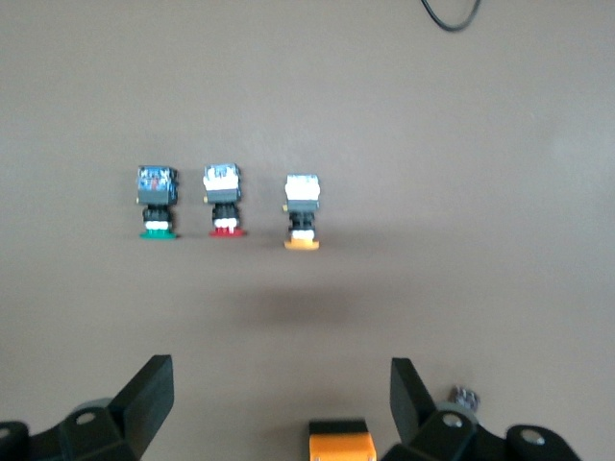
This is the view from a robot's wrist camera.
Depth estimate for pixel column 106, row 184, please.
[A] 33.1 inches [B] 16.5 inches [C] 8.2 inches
B
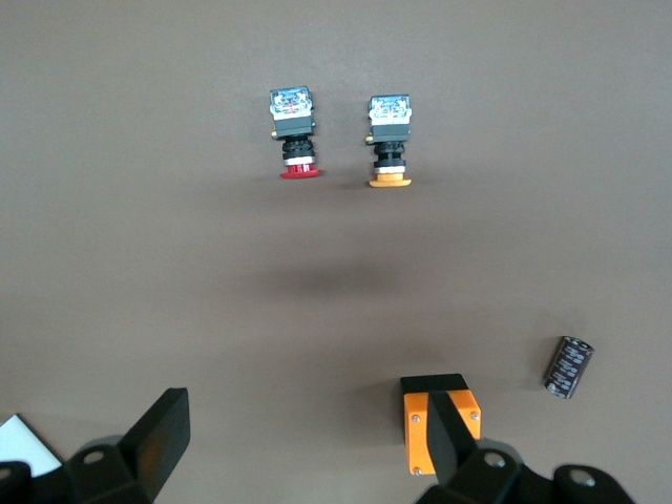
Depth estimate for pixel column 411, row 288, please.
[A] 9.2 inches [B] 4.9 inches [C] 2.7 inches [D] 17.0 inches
D
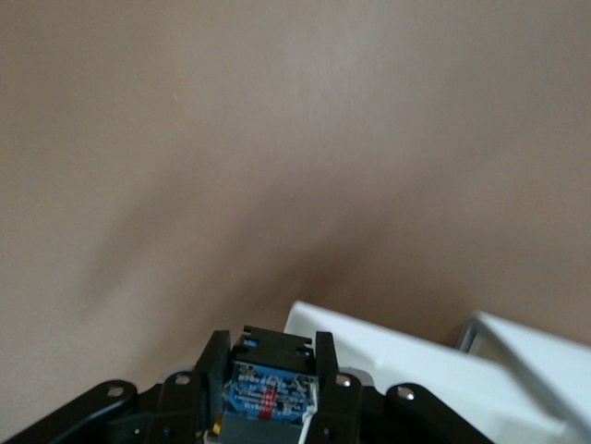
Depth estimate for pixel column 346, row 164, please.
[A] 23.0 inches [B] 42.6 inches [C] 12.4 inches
C
